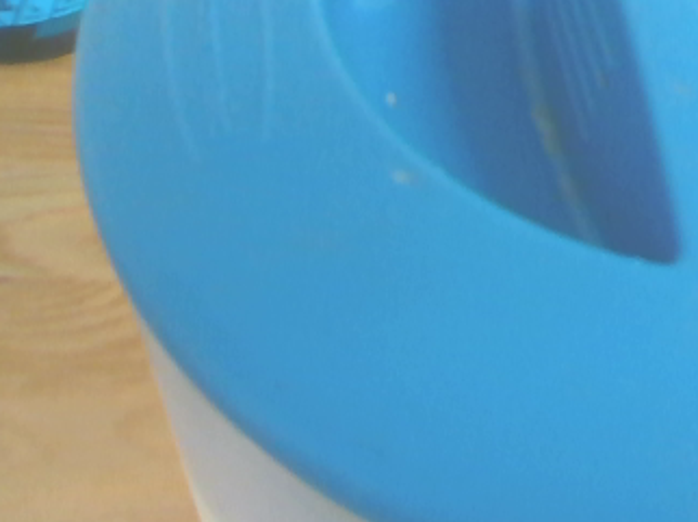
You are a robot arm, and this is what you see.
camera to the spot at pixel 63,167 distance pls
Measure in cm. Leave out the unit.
48.8
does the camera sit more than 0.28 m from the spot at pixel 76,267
yes
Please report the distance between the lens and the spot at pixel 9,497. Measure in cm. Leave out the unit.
41.3
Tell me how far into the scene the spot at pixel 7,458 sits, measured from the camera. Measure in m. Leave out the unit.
0.421
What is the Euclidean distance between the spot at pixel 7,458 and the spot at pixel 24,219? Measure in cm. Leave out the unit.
9.4
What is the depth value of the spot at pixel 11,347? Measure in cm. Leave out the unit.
44.4
